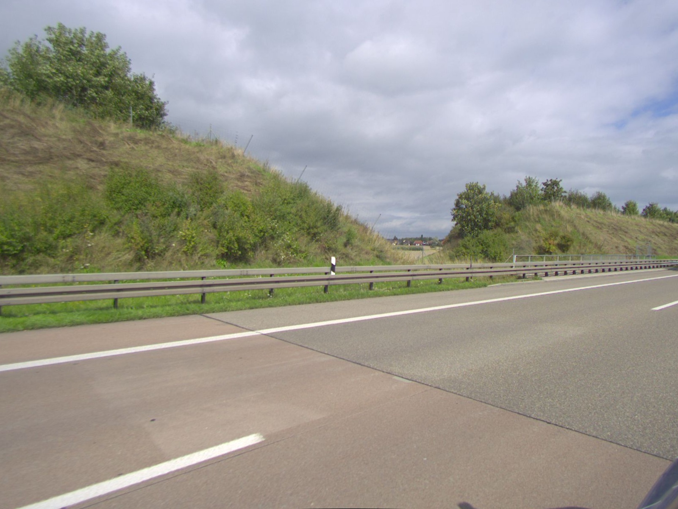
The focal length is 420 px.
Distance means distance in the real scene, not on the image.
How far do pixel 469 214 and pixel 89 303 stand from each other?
47.9 meters

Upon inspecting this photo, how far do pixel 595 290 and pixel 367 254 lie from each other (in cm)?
989

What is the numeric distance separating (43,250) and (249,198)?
7630mm

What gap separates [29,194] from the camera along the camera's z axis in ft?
41.4

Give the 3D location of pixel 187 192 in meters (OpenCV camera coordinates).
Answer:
(-6.66, -2.62, 18.68)

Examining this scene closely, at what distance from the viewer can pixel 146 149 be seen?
2079 cm

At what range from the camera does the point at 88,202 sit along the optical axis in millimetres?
13546

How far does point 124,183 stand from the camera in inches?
600

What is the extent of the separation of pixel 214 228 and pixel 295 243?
11.7 feet

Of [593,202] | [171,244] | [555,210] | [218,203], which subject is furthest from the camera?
[593,202]

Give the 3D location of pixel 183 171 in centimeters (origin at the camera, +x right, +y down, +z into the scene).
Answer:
(-750, -387, 2059)

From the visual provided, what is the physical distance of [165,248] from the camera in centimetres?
1445

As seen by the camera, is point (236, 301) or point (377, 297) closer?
point (236, 301)

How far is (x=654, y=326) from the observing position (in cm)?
832

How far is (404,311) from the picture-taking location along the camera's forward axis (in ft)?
35.6

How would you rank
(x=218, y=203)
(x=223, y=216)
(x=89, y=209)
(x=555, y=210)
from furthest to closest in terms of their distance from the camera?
(x=555, y=210)
(x=218, y=203)
(x=223, y=216)
(x=89, y=209)

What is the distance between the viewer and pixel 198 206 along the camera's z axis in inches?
682

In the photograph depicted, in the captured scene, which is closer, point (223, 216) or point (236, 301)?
point (236, 301)

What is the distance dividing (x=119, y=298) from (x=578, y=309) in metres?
11.3

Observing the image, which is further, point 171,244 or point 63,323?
point 171,244

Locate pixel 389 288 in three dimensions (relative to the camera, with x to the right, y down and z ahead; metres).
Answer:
(1.87, 1.19, 15.45)

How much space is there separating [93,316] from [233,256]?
717 cm

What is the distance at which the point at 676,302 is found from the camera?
12.3m
